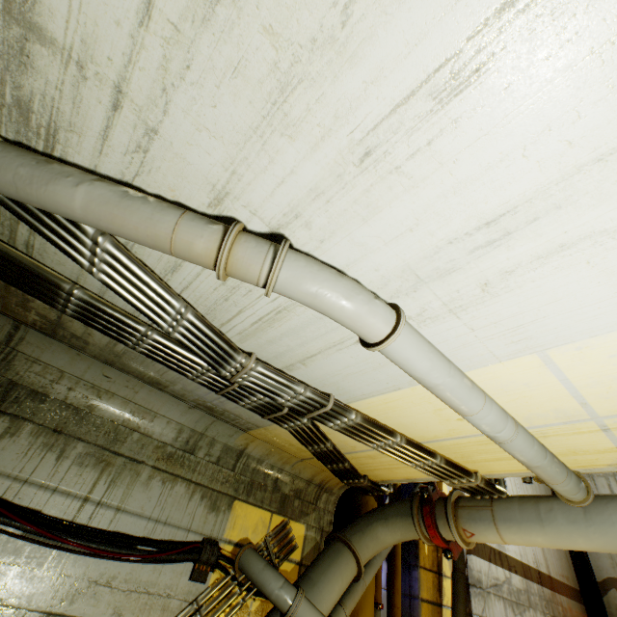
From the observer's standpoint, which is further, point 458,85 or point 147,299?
point 147,299

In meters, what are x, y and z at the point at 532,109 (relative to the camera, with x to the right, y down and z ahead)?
(0.79, -0.70, 1.09)

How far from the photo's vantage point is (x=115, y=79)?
1.28m

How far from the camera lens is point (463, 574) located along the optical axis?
19.5ft

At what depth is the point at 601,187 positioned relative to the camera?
1.23m

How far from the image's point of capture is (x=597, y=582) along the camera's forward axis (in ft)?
33.8

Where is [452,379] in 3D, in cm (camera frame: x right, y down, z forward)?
(93, 46, 199)

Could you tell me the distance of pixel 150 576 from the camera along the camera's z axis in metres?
3.27

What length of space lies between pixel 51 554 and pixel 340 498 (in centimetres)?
412

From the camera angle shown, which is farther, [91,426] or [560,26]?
[91,426]

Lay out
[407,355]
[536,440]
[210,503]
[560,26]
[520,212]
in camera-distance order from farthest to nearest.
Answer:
[210,503] > [536,440] > [407,355] > [520,212] > [560,26]

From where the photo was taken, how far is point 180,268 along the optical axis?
2.04 metres

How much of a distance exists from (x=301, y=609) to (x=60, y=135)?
4.60 m

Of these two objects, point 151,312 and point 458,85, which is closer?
point 458,85

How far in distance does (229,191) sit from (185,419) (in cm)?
339

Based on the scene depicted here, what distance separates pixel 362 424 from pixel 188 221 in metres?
2.38

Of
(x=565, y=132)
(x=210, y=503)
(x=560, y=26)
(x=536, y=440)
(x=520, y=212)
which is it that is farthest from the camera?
(x=210, y=503)

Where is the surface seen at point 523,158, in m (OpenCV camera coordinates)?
(0.84, -0.59, 1.20)

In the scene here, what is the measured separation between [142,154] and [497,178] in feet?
5.32

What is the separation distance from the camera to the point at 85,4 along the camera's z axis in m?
1.11

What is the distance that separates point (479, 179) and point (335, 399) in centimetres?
227

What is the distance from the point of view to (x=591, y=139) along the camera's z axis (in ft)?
3.67

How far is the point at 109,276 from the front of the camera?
79.0 inches
